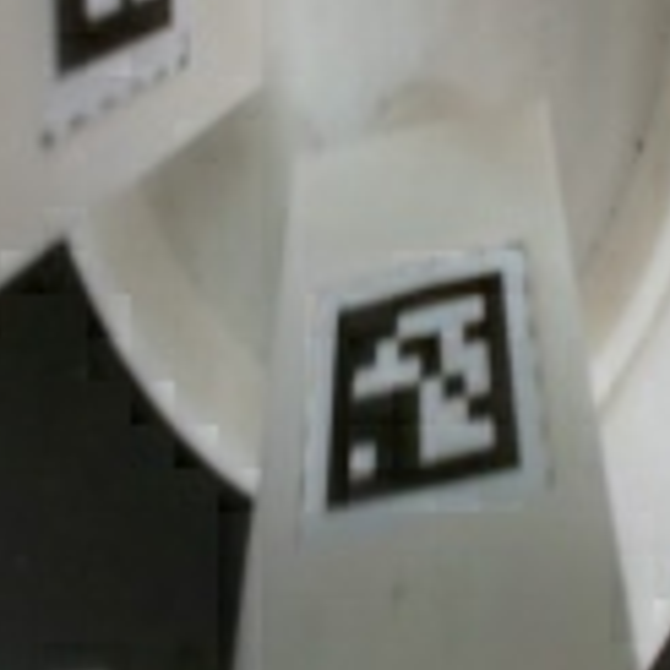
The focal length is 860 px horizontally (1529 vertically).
Give me the range from the camera to the spot at (149,340). Report lengths in meters. Leave out the unit.
=> 0.14
Along the viewing direction, how far away is the spot at (35,427) (meters)? Leave out the unit.
=> 0.17
How far does the spot at (95,552) lie from the point of view of this shot (meters)? Leave out the unit.
=> 0.18
